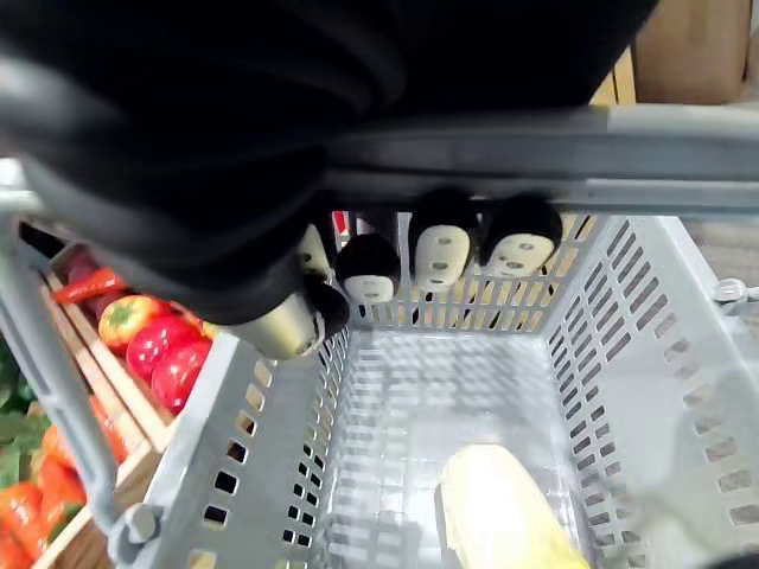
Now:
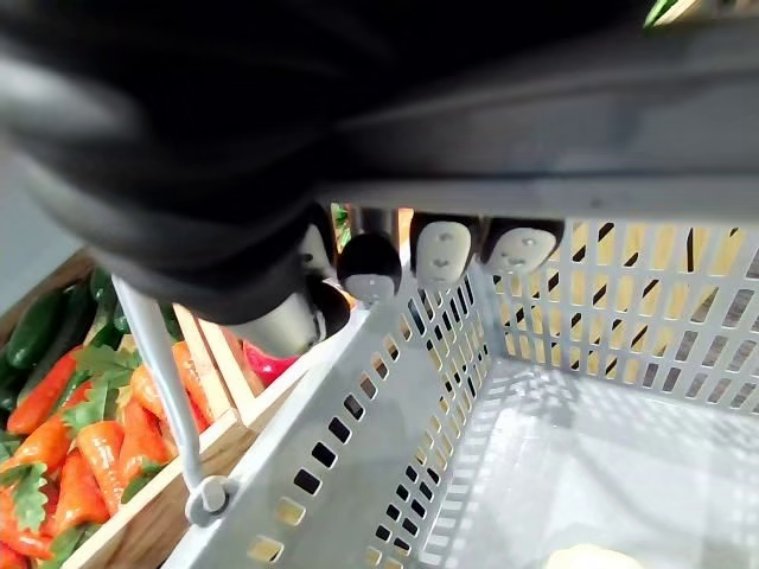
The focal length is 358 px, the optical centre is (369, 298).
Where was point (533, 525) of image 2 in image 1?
[404, 483]
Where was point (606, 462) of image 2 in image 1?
[454, 424]
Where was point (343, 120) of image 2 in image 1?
on the gripper
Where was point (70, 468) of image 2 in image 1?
out of view
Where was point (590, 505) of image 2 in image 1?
[443, 458]
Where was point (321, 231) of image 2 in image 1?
on the gripper
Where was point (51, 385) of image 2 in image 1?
out of view
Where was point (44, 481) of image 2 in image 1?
out of view
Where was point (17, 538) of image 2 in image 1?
out of view
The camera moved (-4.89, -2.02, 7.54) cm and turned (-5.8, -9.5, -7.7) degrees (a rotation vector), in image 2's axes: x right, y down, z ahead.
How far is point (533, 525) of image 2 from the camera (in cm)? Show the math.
In image 1: (404, 483)
Lens distortion: small
Without the rotation = (404, 483) rotated by (5.8, 9.5, 7.7) degrees = (440, 450)
Shift in x = 440 − 533 = -93 px
Pixels from centre = 440 − 369 = 71 px
Depth = (focal length × move right − pixels from centre × move ahead) ÷ shift = (358 × (-4.89) − 71 × 7.54) ÷ (-93) = (-1750.62 − 535.34) ÷ (-93) = -2285.96 ÷ (-93) = 24.6 cm
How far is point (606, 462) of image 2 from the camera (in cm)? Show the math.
In image 1: (454, 424)
Lens distortion: small
Without the rotation = (454, 424) rotated by (5.8, 9.5, 7.7) degrees = (500, 404)
Shift in x = 500 − 606 = -106 px
Pixels from centre = 500 − 369 = 131 px
Depth = (focal length × move right − pixels from centre × move ahead) ÷ shift = (358 × (-4.89) − 131 × 7.54) ÷ (-106) = (-1750.62 − 987.74) ÷ (-106) = -2738.36 ÷ (-106) = 25.8 cm
